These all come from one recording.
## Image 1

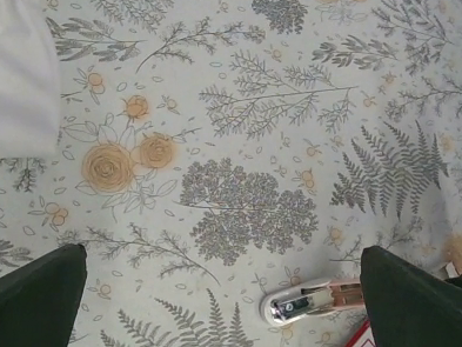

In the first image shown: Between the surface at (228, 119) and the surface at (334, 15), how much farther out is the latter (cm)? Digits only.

6.5

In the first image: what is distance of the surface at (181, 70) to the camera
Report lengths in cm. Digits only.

39.5

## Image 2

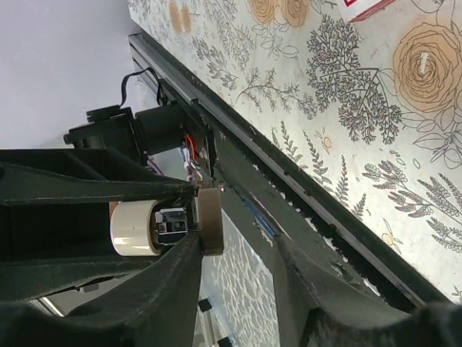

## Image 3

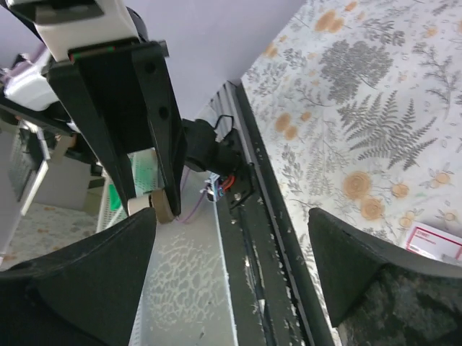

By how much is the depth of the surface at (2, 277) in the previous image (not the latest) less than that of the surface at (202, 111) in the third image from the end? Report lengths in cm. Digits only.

24.7

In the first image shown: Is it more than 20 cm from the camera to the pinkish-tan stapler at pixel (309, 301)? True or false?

True

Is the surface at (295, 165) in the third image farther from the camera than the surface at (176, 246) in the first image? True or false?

True

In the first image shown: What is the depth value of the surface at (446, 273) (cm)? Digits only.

45.6

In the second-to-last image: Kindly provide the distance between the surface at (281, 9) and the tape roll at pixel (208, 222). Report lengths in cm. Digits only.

17.7

